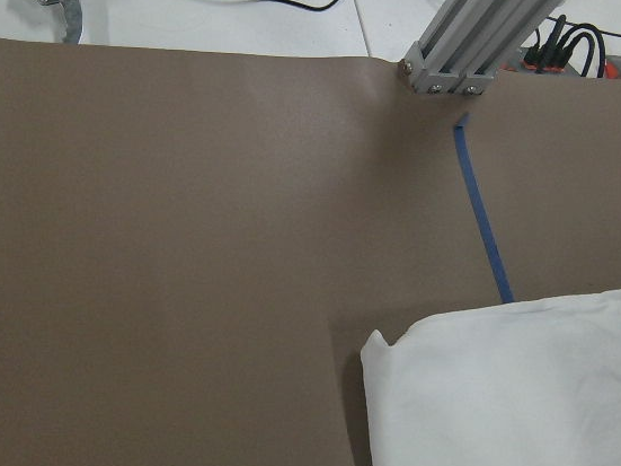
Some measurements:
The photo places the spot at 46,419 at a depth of twenty-six centimetres.
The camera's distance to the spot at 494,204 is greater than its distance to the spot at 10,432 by fourteen centimetres.
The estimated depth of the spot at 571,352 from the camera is thirty-five centimetres.
